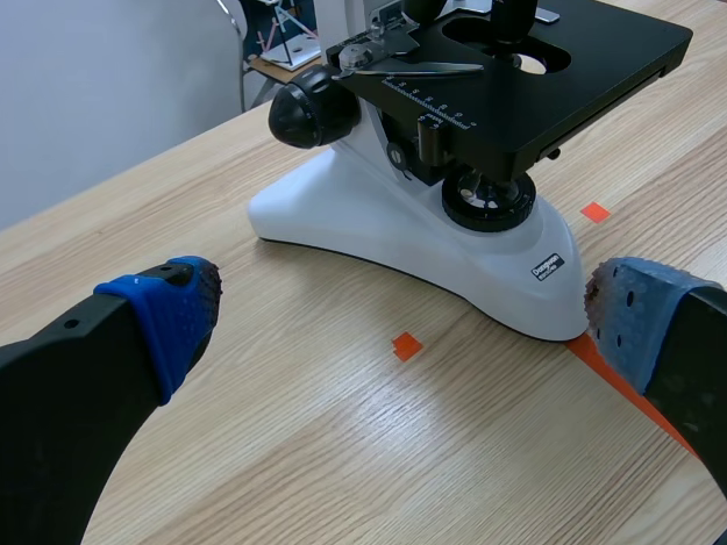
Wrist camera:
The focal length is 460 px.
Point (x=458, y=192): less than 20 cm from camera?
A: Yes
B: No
B
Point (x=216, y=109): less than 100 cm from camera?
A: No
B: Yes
A
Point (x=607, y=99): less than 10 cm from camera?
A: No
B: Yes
A
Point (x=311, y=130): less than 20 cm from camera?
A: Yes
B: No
B
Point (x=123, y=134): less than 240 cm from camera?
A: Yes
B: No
A
